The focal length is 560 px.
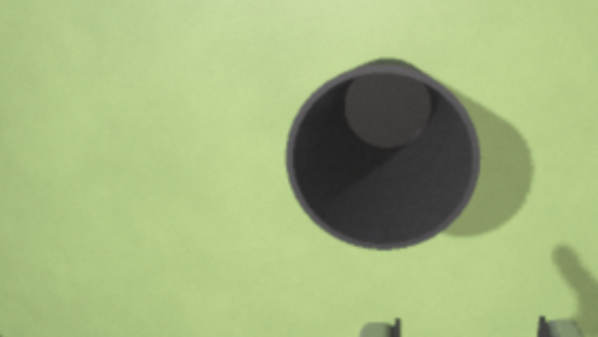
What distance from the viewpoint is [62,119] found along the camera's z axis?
357 millimetres

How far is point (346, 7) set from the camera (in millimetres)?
304

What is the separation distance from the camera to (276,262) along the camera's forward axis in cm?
36.4

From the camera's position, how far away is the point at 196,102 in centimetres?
33.7

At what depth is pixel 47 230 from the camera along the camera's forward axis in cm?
38.9

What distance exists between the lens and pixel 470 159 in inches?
8.59

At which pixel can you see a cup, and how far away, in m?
[382, 156], 0.310 m

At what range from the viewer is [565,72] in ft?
0.960

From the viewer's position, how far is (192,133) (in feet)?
1.129
